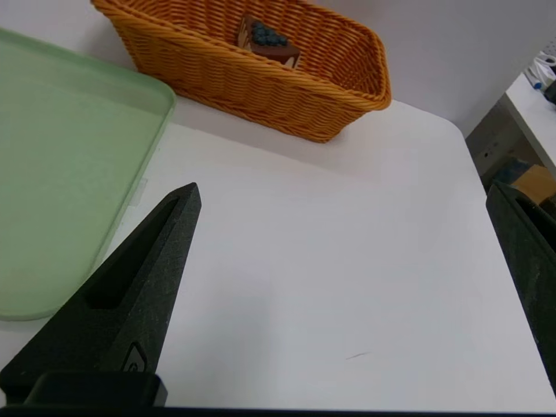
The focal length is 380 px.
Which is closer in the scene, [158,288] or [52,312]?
[158,288]

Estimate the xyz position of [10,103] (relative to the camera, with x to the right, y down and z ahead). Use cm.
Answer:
(-22.6, -8.9, 33.8)

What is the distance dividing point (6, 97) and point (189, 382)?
0.950 feet

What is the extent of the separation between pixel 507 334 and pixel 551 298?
12.42 inches

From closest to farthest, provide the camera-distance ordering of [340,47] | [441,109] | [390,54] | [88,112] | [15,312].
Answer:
[15,312], [88,112], [340,47], [390,54], [441,109]

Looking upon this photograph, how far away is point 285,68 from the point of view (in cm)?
34.9

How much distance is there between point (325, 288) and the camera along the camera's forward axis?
1.025ft

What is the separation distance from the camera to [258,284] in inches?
11.70

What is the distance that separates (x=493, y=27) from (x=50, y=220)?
0.555 metres

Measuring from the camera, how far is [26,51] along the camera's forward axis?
0.386 meters

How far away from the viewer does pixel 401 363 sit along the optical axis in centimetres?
28.7

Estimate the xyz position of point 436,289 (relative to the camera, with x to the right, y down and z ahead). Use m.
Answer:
(0.152, 0.077, 0.346)

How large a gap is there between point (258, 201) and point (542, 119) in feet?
2.262

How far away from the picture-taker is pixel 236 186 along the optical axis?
35.7 cm

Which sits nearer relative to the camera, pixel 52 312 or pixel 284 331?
pixel 52 312

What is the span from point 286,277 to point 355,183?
15.5 cm

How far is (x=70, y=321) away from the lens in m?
0.072

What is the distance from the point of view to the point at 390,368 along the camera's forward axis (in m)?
0.281

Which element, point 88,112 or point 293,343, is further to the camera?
point 88,112

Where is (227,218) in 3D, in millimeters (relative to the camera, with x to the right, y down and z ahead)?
(-43, 8, 330)

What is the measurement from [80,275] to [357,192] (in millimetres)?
267

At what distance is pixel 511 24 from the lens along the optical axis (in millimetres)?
476

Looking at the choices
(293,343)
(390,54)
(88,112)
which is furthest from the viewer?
(390,54)
